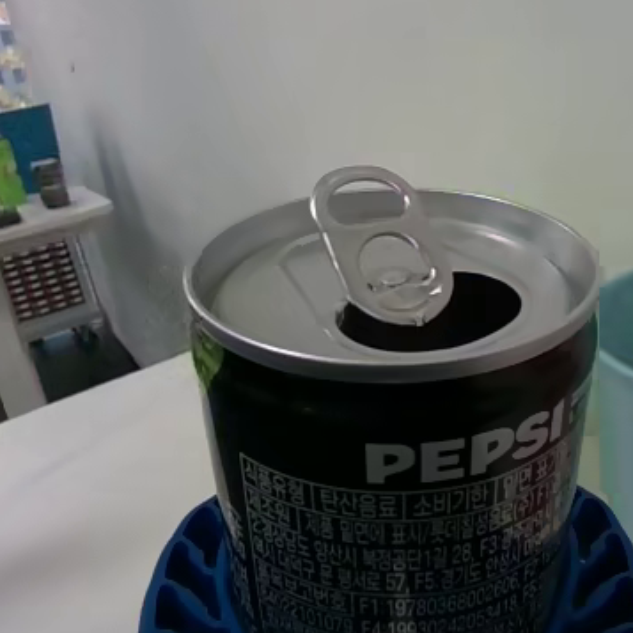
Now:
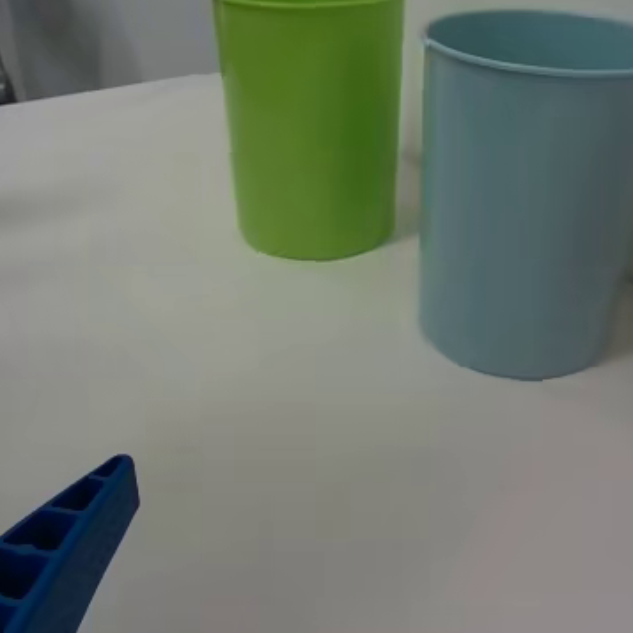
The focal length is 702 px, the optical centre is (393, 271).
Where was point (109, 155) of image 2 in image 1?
[189, 447]
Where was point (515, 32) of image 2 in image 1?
out of view
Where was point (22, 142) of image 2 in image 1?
[96, 441]
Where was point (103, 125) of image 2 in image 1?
[183, 403]
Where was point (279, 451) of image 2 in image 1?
out of view
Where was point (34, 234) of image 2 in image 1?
[103, 591]
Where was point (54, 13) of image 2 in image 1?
[139, 252]
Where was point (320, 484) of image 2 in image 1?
out of view
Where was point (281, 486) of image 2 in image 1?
out of view
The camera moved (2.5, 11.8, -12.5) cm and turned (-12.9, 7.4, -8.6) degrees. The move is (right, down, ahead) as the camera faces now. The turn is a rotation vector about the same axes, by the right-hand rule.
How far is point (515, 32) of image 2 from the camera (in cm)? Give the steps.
Match in image 1: out of view, so can't triangulate
Estimated depth ≈ 51.2 cm
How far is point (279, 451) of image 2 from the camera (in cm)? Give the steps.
Match in image 1: out of view, so can't triangulate
Estimated depth ≈ 43.1 cm
